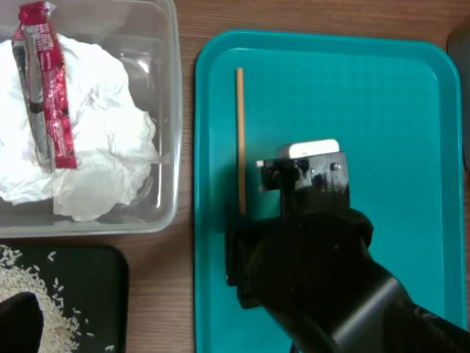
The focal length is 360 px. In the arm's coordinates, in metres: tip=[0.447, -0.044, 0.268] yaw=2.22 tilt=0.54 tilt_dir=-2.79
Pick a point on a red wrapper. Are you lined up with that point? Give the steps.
Red wrapper: at (34, 12)
Going straight down, the gripper lands at: (166, 234)
Offset right in the picture ≈ -0.100 m
Offset up in the picture ≈ 0.164 m
Picture right, in the arm's axes = (cos(yaw), sin(yaw)) = (cos(2.22), sin(2.22)) = (-0.605, 0.797)
Picture up, in the arm's axes = (-sin(yaw), cos(yaw)) = (-0.797, -0.605)
Move = offset right × picture right + offset up × picture up = -0.100 × (-0.605, 0.797) + 0.164 × (-0.797, -0.605) = (-0.070, -0.179) m
Goal = tip + move = (0.447, -0.044) + (-0.070, -0.179) = (0.377, -0.223) m
Length of the move = √((-0.070)² + (-0.179)²) = 0.192 m
Lined up (within 0.02 m)? 0.192 ≥ 0.02, so no
